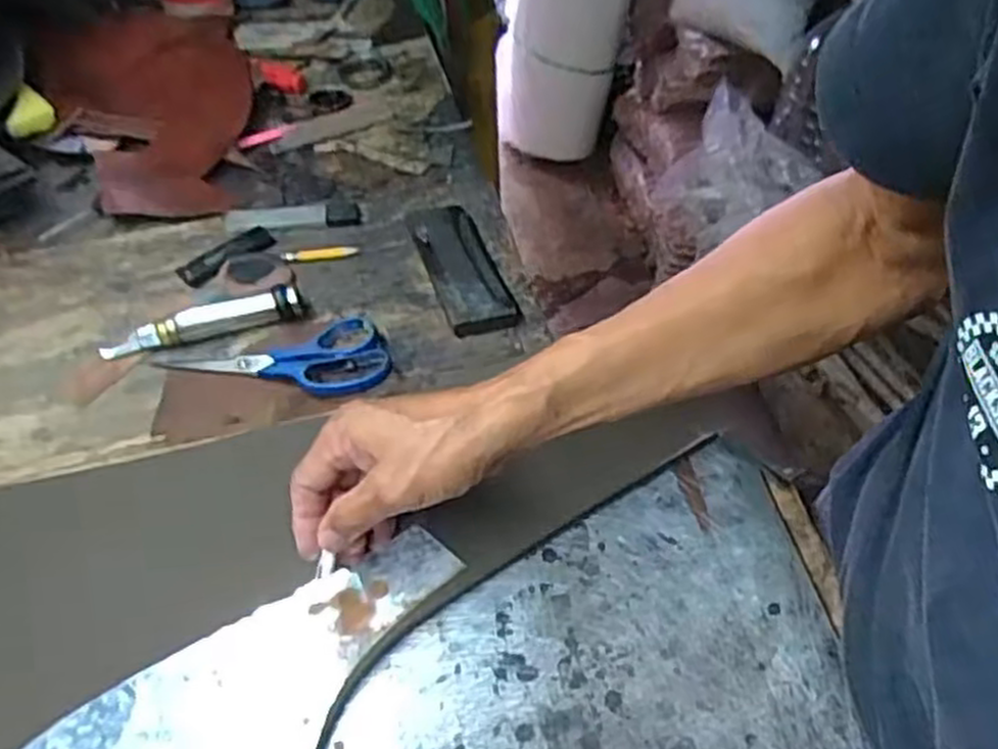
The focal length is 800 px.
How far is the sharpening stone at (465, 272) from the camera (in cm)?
67.0
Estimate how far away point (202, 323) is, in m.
0.604
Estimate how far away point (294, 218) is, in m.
0.701
